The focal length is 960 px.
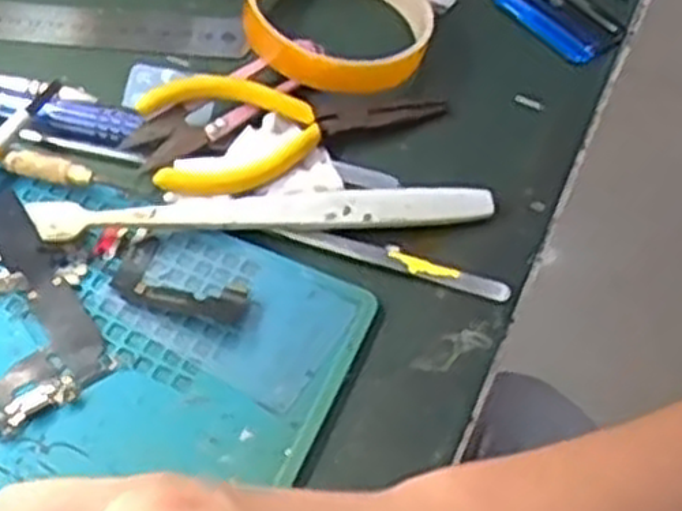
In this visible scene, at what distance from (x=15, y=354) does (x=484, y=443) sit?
389 millimetres

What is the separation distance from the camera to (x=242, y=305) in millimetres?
357

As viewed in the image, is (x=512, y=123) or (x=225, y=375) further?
(x=512, y=123)

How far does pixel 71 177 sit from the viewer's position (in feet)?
1.229

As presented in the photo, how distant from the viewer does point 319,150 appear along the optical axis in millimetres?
405

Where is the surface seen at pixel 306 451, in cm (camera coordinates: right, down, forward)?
(-1.2, 6.8, 33.0)

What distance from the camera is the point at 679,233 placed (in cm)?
126.6

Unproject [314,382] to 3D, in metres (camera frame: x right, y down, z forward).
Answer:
(-0.010, 0.045, 0.345)

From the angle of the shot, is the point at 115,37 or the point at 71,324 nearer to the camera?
the point at 71,324

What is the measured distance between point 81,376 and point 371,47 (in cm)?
21.3

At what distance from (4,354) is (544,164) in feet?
0.749

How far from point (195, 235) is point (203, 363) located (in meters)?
0.057

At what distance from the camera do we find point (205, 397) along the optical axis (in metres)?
0.337

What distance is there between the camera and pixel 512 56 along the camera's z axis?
45.2 cm

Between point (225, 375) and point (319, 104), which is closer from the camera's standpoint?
point (225, 375)

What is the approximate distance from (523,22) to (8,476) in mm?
305

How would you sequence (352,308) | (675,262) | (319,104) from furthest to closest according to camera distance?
1. (675,262)
2. (319,104)
3. (352,308)

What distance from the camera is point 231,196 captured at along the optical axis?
378 mm

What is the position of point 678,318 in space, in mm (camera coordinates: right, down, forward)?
(390, 76, 1224)

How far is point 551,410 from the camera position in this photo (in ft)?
2.186

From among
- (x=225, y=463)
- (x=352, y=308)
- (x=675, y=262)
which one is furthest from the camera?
(x=675, y=262)

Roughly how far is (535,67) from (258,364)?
0.195m

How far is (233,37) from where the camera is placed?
44.5 cm
